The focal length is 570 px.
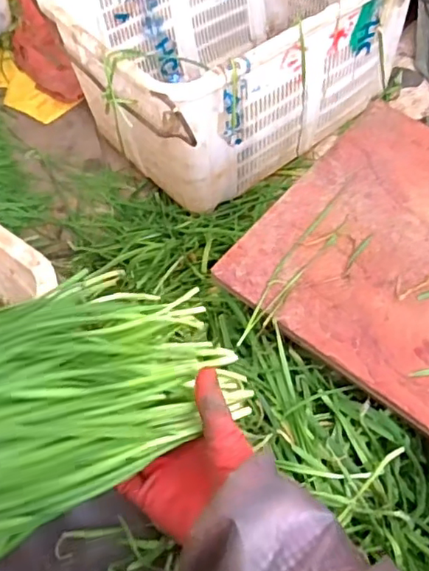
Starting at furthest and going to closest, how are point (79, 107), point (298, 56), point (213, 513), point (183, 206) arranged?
point (79, 107)
point (183, 206)
point (298, 56)
point (213, 513)

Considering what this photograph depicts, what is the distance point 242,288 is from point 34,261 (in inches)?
9.76

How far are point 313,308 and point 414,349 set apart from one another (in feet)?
0.380

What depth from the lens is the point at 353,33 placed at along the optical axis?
3.520 feet

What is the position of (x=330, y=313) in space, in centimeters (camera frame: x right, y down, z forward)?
(12.9, 3.1, 62.9)

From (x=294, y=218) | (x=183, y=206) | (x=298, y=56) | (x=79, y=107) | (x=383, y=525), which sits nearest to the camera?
(x=383, y=525)

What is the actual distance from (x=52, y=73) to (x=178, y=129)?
0.697 m

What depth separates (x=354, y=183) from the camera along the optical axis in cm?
71.7

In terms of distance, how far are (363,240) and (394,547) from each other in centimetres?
33.0

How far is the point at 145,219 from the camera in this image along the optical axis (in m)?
1.179

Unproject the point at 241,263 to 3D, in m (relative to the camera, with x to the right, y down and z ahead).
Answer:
(0.032, -0.027, 0.657)

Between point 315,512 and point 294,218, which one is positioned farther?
point 294,218

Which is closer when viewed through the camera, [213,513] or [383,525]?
[213,513]

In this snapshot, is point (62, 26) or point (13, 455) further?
point (62, 26)

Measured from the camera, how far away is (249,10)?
1.479m

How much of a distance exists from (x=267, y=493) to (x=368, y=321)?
289 millimetres

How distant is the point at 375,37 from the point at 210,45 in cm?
48.1

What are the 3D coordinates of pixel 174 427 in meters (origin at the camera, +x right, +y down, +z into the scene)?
(-0.028, 0.101, 0.422)

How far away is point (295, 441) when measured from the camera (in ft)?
1.929

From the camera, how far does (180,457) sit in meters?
0.453

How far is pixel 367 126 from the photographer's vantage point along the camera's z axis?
2.572ft

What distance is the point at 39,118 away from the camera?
4.501 feet

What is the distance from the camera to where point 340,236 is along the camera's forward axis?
0.681 metres
